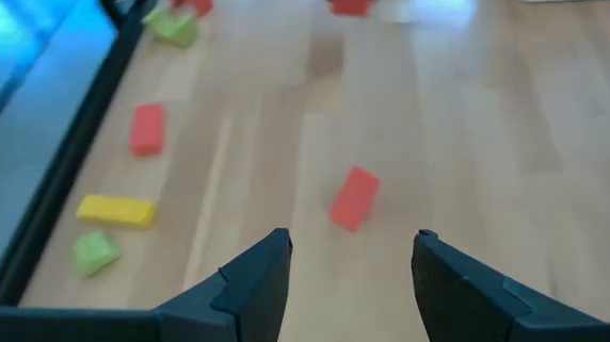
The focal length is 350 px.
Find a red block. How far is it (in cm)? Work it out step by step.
Location: (352, 205)
Edge pixels: (342, 226), (368, 173)
Size in pixels = sqrt((368 - 342)^2 + (226 - 173)^2) = 59 px
Physical size ≈ 5.9 cm
Distance = focal length * physical size / size in pixels = 350 * 5.9 / 59 = 35.0 cm
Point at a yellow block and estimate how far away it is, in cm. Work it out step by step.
Location: (129, 212)
Edge pixels: (80, 205), (154, 215)
Size in pixels = sqrt((154 - 80)^2 + (215 - 205)^2) = 75 px
Physical size ≈ 7.7 cm
Distance = focal length * physical size / size in pixels = 350 * 7.7 / 75 = 35.9 cm
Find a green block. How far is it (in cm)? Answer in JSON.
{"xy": [96, 253], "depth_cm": 31.7}
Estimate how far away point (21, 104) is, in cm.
153.3
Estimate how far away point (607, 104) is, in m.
0.409
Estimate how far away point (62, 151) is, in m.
0.374
